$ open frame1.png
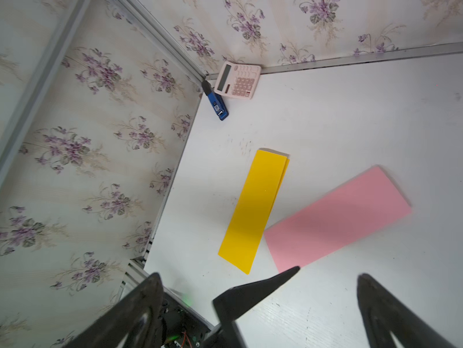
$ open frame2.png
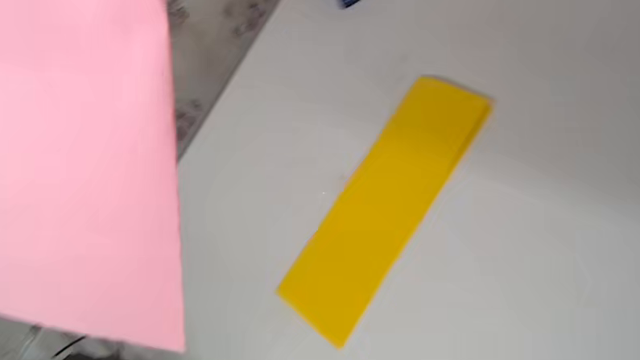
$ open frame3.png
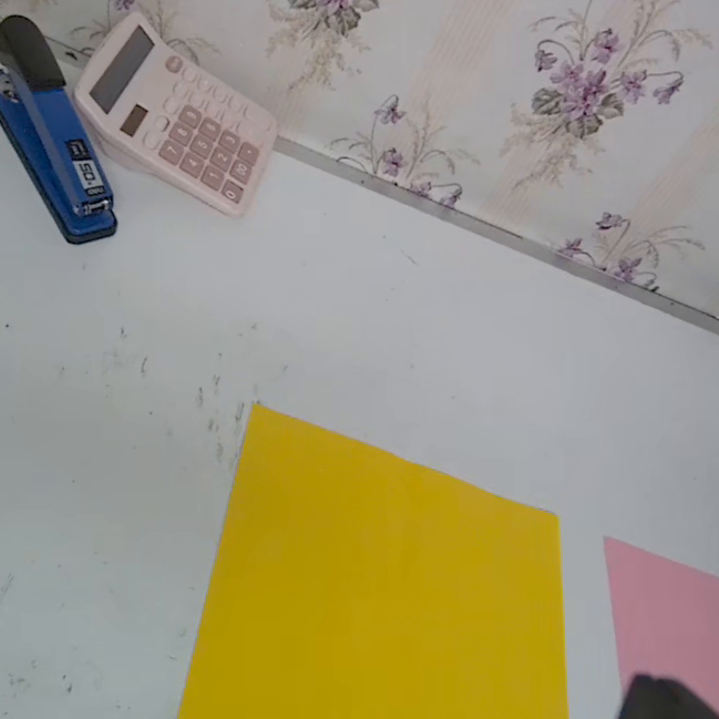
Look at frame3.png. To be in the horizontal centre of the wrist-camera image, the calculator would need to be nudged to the right.
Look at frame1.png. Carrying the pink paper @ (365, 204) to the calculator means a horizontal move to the left in the frame.
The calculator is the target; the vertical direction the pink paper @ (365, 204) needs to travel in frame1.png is up.
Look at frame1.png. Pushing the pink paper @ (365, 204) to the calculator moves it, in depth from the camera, farther
